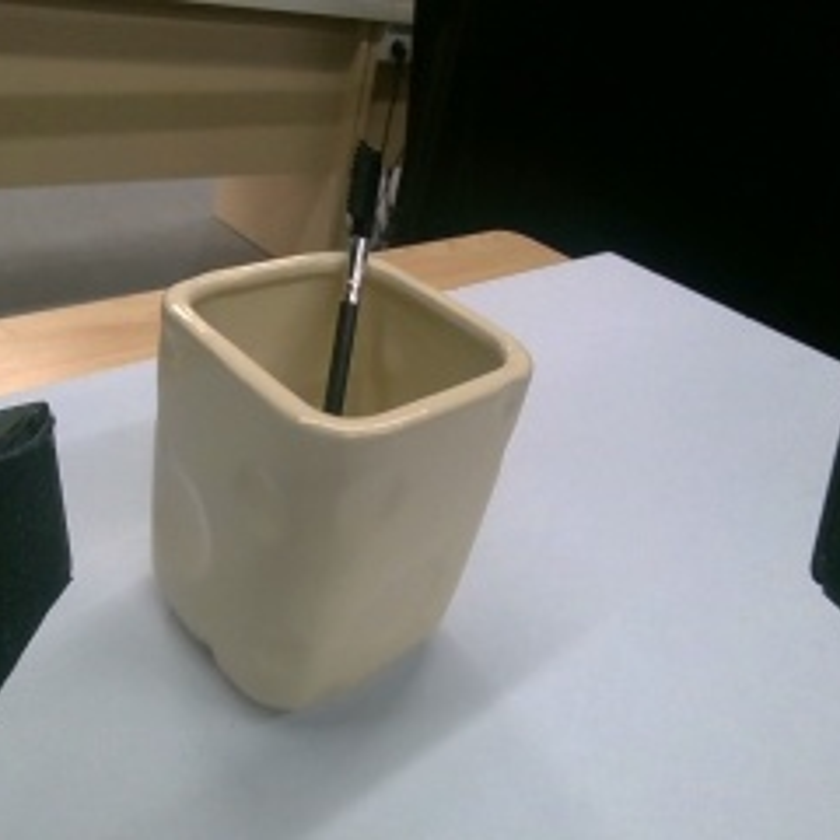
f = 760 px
Q: For my lab report, what is the width of the cup in centimeters?
A: Around 9.6 centimeters
Q: Calculate the distance from the cup at pixel (x=327, y=474) to the brush at pixel (x=351, y=292). Measure in centimeters.
A: Around 7.8 centimeters
